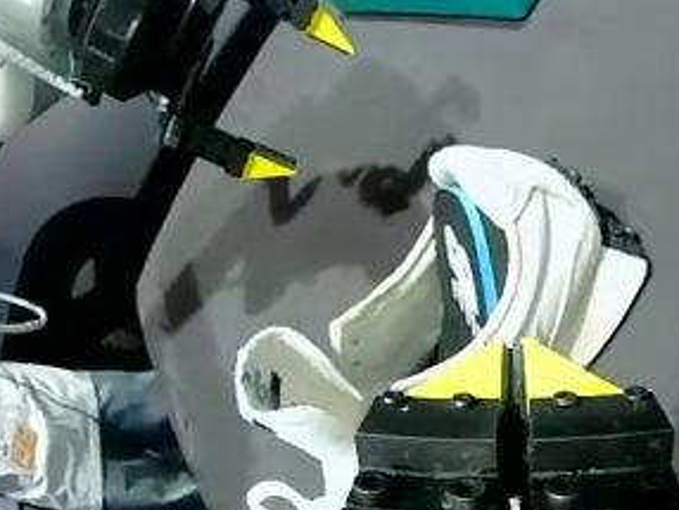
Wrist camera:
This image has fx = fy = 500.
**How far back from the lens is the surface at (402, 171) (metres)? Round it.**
Roughly 0.44 metres from the viewpoint.

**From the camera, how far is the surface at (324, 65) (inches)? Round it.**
26 inches or so.

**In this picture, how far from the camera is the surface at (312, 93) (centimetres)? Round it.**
Around 64 centimetres.

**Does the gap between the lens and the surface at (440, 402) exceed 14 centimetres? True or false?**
False

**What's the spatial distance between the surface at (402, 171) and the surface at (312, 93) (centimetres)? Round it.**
Straight line: 26 centimetres.

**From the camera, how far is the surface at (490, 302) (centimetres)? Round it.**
It's 21 centimetres away.

